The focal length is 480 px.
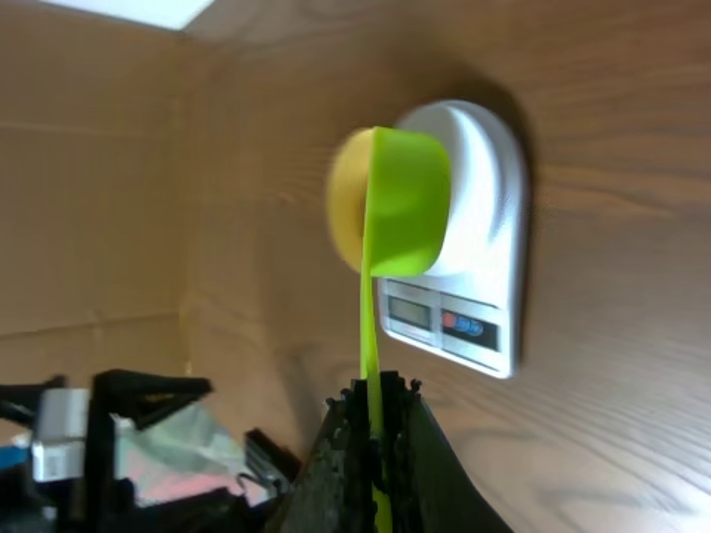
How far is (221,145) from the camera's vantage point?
0.853m

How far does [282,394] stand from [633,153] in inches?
22.87

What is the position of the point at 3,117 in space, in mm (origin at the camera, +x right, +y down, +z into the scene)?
(-621, -263, 852)

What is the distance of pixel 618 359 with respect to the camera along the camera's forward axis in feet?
1.060

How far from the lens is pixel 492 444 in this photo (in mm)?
416

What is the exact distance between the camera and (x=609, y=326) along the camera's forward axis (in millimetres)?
326

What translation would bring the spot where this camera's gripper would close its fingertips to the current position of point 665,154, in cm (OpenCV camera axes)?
(19.0, -10.3, 19.5)

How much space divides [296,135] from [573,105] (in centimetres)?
39.0

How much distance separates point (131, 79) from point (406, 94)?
72.9 centimetres

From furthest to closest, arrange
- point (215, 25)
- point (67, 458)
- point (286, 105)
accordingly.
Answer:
point (215, 25)
point (286, 105)
point (67, 458)

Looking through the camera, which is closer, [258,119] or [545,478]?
[545,478]

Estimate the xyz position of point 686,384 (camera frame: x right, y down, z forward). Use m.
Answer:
(0.204, 0.073, 0.290)

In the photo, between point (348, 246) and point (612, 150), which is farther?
point (348, 246)

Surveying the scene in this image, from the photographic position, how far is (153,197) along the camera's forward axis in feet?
3.337

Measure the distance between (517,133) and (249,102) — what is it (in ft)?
1.635

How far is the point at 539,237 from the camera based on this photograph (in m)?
0.363

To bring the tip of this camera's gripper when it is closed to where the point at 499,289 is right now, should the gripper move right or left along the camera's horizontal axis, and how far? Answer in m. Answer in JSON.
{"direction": "right", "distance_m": 0.111}

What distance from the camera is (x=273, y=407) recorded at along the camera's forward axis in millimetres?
758

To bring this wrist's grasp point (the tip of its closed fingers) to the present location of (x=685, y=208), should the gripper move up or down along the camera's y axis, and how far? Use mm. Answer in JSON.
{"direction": "up", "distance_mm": 70}

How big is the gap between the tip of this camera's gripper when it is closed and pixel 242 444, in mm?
861

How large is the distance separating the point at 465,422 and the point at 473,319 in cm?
10.8

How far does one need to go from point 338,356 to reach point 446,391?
0.179 metres

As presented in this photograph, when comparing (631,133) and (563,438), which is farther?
(563,438)

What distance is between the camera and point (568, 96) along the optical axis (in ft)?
1.105

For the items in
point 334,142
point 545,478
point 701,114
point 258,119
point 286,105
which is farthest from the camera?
point 258,119

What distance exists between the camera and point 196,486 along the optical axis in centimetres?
118.3

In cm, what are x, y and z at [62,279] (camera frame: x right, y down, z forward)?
(-57.2, 2.5, 94.6)
